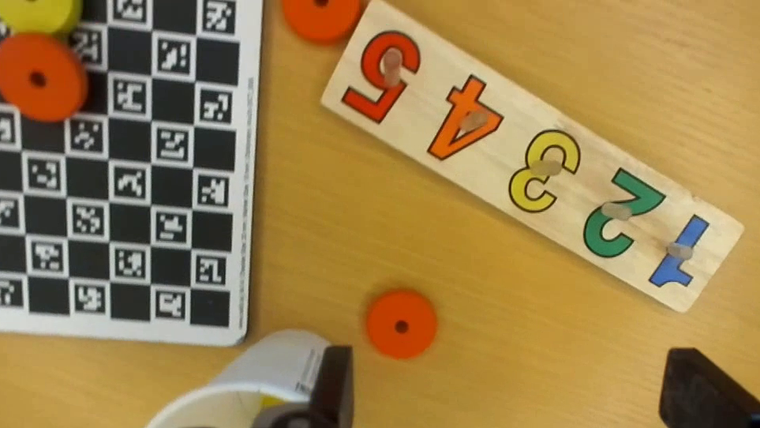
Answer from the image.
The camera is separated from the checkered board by 11 inches.
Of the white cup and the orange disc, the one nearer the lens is the white cup.
